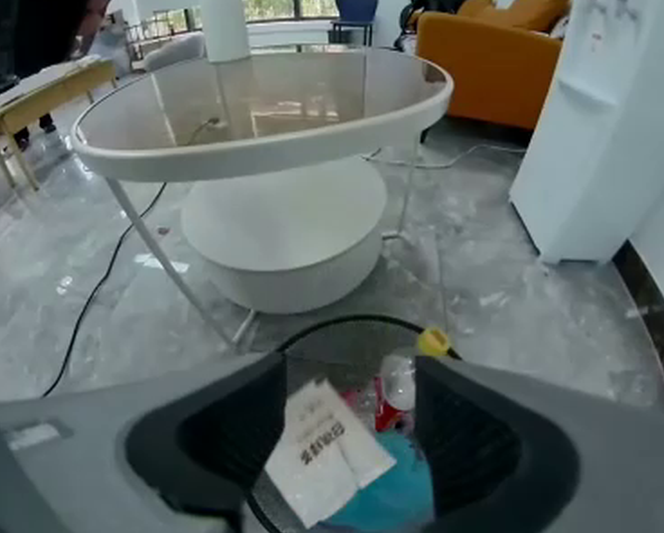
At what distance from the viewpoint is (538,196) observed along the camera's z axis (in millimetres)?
667

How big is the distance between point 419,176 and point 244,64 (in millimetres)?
746

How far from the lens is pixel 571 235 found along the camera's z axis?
23.06 inches

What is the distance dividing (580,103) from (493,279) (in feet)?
1.66

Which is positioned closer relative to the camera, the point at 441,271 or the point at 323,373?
the point at 323,373

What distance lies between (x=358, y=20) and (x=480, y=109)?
2.28 m

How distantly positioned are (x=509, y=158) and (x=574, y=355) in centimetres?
94.7

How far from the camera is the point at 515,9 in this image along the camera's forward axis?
0.80 metres

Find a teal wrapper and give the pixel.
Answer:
(379, 494)

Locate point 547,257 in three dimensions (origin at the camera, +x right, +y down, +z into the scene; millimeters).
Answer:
(622, -4, 661)

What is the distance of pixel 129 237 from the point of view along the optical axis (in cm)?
78.4

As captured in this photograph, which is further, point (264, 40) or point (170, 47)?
point (264, 40)

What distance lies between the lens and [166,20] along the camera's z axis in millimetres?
2740

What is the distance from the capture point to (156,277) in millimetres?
687

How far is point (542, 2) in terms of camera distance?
2.099 ft

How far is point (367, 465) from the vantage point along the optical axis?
40.7 centimetres

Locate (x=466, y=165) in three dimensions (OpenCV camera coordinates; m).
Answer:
(0.572, -0.416, 1.016)

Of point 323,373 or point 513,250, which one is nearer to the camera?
point 323,373
